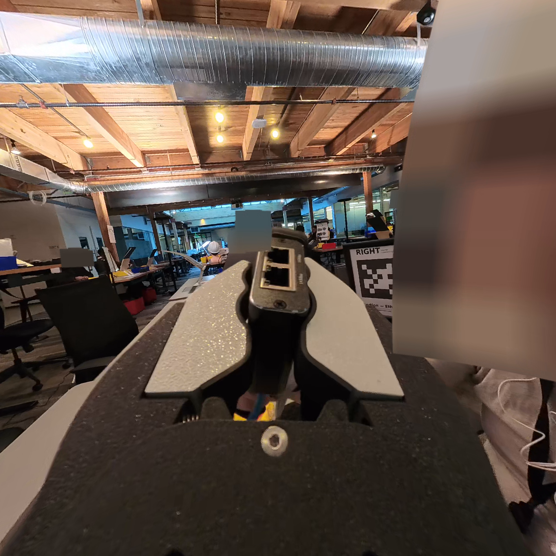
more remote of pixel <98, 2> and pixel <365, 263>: Pixel <98, 2>.
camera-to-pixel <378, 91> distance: 3.90 meters.
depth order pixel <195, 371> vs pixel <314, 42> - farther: Pixel <314, 42>.
